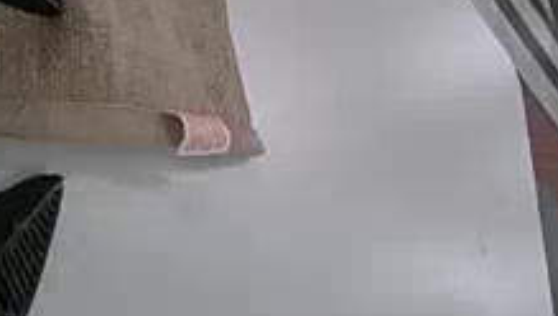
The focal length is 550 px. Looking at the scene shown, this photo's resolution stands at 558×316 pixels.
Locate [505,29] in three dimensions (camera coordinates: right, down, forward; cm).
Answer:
(174.9, -99.7, 423.4)

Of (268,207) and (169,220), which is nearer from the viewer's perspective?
(169,220)

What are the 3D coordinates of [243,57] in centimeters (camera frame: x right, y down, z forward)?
(-2.0, -5.5, 29.9)

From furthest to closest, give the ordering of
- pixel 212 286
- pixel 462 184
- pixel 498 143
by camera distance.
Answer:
pixel 498 143 > pixel 462 184 > pixel 212 286

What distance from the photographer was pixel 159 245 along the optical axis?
0.749ft

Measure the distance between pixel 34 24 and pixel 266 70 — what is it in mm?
142

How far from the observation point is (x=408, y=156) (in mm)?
413

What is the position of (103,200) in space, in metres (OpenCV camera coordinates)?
(-0.068, 0.016, 0.214)

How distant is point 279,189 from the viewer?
0.29 metres

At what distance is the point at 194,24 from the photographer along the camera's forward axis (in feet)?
0.87

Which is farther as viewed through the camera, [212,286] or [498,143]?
[498,143]

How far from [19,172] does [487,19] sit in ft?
13.68

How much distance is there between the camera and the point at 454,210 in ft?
1.46

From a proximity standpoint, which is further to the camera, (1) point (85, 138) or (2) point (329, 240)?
(2) point (329, 240)

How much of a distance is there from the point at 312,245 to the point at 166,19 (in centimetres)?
14.1

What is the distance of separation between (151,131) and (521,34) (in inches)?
193.68

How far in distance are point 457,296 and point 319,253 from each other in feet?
0.50

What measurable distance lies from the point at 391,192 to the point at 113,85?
22.3cm

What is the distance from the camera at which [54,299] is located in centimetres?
19.0

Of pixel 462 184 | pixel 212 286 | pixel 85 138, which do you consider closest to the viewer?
pixel 85 138

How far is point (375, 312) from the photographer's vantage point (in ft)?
1.08

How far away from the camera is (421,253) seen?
15.22 inches

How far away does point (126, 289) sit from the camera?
0.694ft
